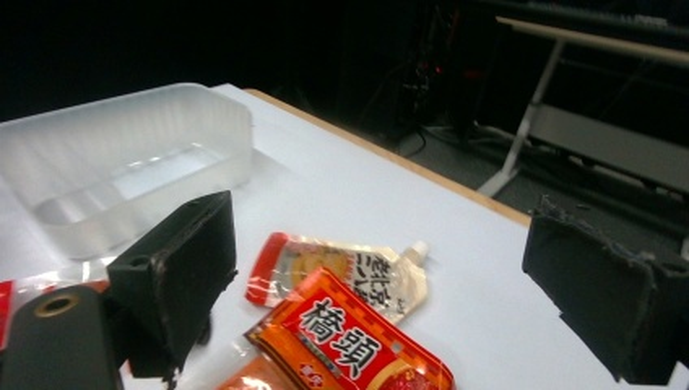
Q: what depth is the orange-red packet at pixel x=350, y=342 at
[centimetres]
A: ~27.6 cm
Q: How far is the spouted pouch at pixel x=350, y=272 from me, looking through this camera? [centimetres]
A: ~33.1 cm
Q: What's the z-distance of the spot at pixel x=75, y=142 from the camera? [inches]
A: ~15.7 in
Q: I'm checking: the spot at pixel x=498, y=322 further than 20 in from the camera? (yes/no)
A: No
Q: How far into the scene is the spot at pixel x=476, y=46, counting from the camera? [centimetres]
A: ~186.5 cm
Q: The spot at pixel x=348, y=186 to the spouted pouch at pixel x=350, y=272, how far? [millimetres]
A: ~166 mm
